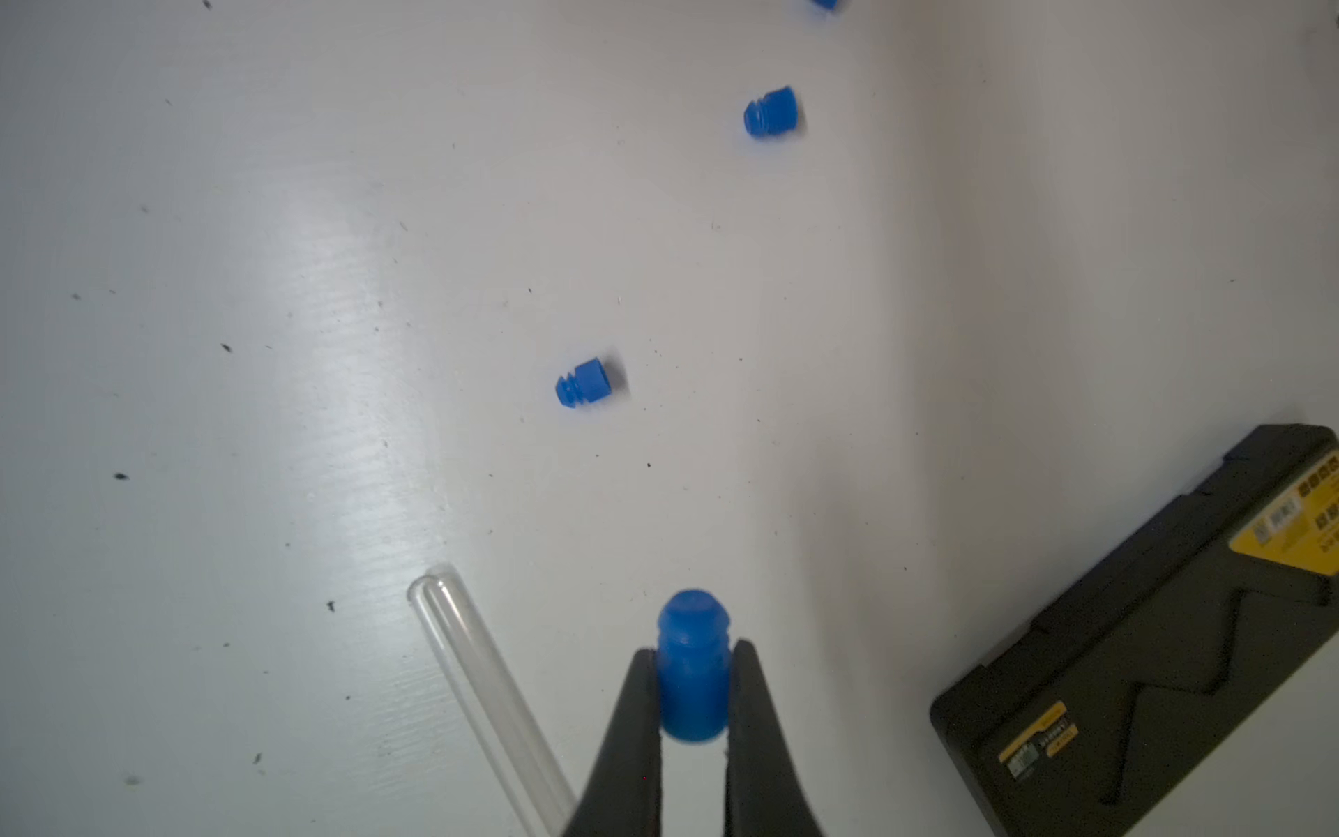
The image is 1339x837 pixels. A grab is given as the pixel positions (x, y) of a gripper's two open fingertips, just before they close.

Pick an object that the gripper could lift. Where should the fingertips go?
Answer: [[755, 79], [784, 160]]

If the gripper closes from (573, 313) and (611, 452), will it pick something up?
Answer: Yes

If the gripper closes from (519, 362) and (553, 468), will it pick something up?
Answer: No

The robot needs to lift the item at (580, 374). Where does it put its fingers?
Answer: [[566, 342], [598, 428]]

